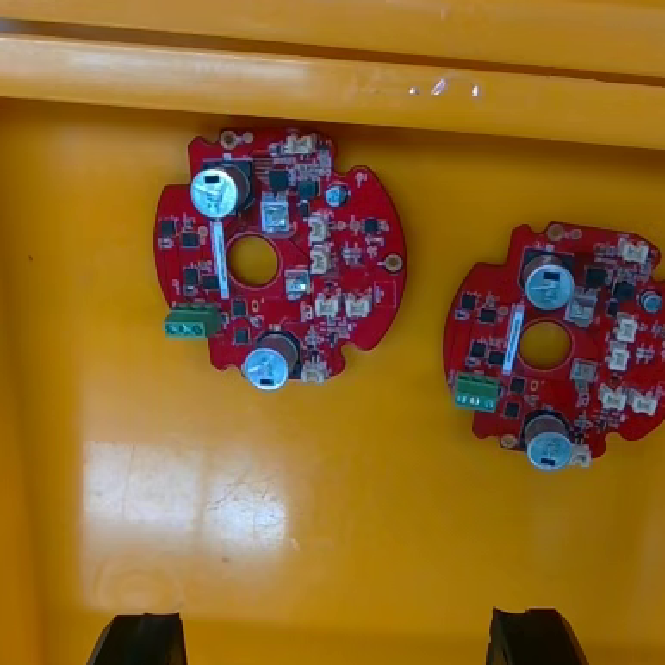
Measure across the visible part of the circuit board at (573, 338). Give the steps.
True span ≈ 9.4 cm
Opposite edges: (514, 451), (629, 233)
Span in the image = √((629 - 514)² + (451 - 233)²) = 246 px
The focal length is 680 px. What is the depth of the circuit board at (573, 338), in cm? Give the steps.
Depth = focal length · true span / span in the image = 680 · 9.4 / 246 = 26.0 cm
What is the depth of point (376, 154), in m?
0.23
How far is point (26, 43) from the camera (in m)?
0.17
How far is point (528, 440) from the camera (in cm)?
25.6
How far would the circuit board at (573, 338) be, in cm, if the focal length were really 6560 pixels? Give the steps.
Depth = focal length · true span / span in the image = 6560 · 9.4 / 246 = 250.7 cm
